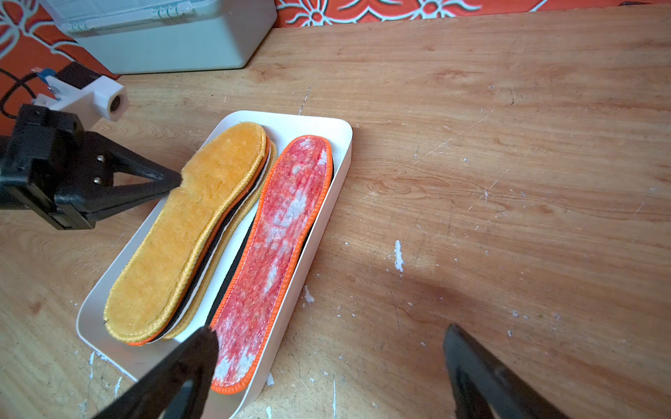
**From the camera's perspective, should a hand pushing the amber insole at x=189, y=232 sideways toward the gripper start on its right or left side?**
left

**Would tapping the amber insole at x=189, y=232 from the right move it closer to the middle of the image?**
no

**If this image were rotated 180 degrees, which side of the red-white insole at x=280, y=247 would the gripper be on, left or right?**
left

